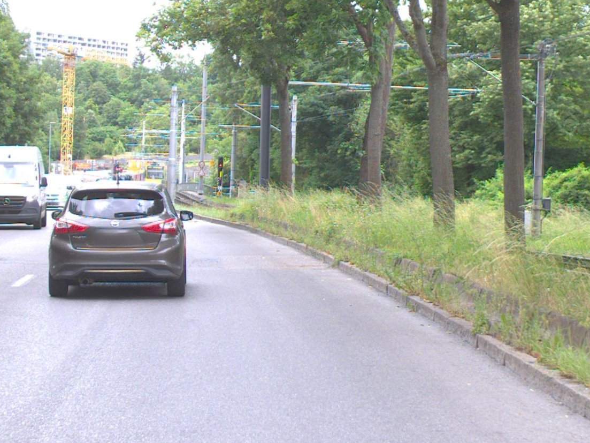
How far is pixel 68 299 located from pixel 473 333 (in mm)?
6901

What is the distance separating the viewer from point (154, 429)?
11.1 meters

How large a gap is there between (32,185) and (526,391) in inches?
1731

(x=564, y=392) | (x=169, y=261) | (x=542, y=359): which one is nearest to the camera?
(x=564, y=392)

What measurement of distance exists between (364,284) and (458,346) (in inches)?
382

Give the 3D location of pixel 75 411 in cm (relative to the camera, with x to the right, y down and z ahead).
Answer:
(-144, 123, 1200)

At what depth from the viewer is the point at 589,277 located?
1522 cm

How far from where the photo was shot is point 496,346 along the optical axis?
16.2 metres

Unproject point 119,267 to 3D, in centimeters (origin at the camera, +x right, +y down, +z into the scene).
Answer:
(-217, 56, 2263)

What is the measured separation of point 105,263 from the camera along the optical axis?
22.6 m

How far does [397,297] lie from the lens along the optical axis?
23808 millimetres

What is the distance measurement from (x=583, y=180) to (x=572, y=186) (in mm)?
1292

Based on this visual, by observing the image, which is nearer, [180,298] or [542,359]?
[542,359]

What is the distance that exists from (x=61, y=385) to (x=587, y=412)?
3911 millimetres

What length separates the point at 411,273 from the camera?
25029 millimetres

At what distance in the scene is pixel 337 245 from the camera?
3668 centimetres

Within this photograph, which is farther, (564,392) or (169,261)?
(169,261)

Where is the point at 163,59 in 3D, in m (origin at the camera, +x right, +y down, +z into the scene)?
(-4.42, -5.40, 61.67)

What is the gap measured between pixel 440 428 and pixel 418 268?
15445 mm

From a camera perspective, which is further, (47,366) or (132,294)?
(132,294)

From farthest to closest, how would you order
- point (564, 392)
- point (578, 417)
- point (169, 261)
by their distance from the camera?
point (169, 261) > point (564, 392) > point (578, 417)

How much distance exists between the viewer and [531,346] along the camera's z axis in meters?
15.1

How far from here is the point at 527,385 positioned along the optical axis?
45.2ft
